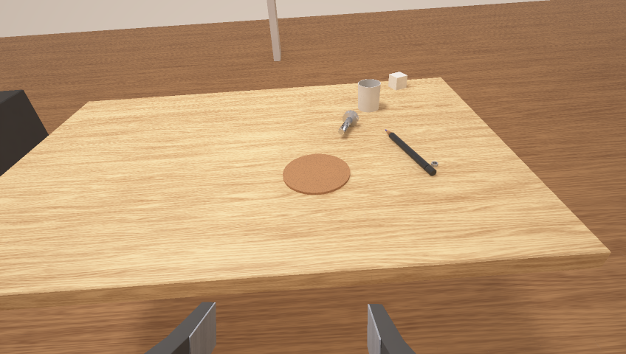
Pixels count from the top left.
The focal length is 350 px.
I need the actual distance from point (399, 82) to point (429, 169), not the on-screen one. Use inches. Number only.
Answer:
12.9
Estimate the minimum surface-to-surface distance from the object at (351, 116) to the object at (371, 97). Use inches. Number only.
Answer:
2.2
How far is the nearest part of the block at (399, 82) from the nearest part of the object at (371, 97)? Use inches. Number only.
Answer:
3.5
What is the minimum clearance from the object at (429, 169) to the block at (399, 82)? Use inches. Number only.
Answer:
7.7
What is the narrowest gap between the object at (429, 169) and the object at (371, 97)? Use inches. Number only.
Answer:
3.4
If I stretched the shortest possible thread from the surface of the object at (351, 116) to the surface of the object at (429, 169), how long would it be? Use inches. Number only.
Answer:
2.1
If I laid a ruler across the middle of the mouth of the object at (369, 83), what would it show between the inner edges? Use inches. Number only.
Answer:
1.7
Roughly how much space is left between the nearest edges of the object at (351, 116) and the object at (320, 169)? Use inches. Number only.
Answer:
2.4
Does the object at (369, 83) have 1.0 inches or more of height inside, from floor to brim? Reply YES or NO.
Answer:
YES
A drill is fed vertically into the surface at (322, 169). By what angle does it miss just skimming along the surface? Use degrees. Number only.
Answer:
90
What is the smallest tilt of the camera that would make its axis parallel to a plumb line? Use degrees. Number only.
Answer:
54
